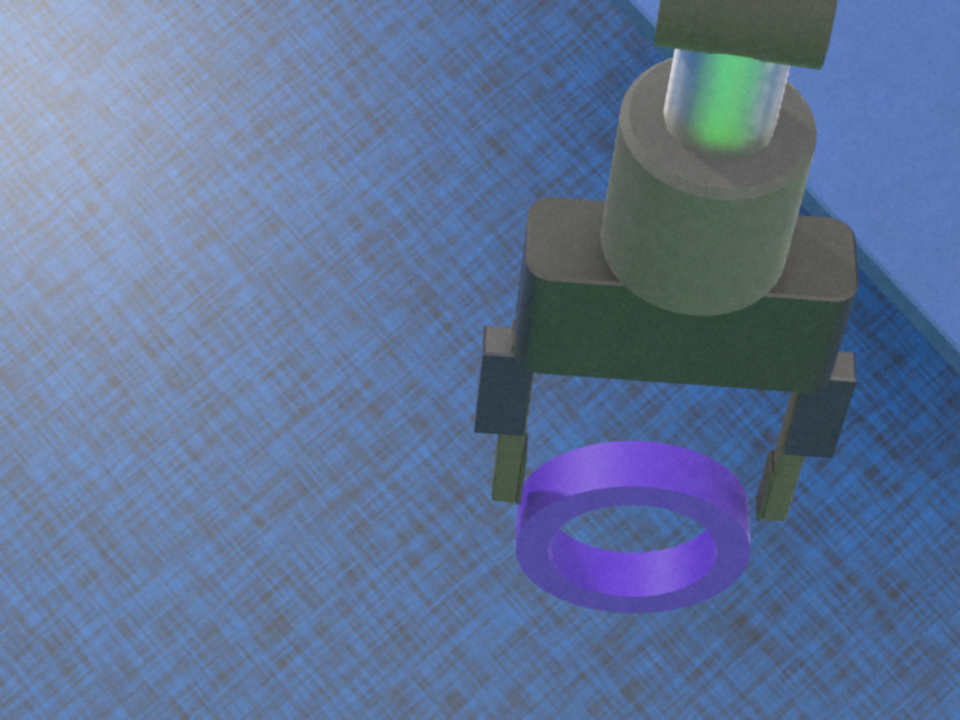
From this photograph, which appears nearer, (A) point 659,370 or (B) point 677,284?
(B) point 677,284

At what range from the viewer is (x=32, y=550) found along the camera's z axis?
6.340 ft

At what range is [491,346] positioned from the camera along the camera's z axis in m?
0.996

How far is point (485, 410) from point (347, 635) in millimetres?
916

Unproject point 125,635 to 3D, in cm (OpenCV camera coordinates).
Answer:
(-27.8, 21.6, 191.6)

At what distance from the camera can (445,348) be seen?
1.971 m

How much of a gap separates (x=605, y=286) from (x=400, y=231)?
3.509 ft

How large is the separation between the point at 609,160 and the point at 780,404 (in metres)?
0.246

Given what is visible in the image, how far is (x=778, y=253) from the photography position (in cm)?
91.3

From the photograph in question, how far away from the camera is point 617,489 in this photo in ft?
3.480

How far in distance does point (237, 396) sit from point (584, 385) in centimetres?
27.9

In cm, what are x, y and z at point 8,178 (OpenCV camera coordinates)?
(-38.8, -14.9, 200.9)

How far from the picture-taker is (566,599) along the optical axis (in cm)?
113.5

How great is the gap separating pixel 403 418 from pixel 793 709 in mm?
383

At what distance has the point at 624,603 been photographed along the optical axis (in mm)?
1135

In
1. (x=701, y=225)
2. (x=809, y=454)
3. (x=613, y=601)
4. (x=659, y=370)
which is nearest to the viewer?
(x=701, y=225)

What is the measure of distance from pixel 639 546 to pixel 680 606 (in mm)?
796

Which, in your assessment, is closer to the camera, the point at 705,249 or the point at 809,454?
the point at 705,249

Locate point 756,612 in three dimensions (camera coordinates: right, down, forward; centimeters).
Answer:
(21.7, 19.8, 191.7)

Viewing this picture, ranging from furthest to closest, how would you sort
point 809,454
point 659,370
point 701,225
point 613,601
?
point 613,601 → point 809,454 → point 659,370 → point 701,225

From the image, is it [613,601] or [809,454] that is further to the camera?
[613,601]

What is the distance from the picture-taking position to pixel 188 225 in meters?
1.998

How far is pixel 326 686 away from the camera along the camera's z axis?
1.905 meters
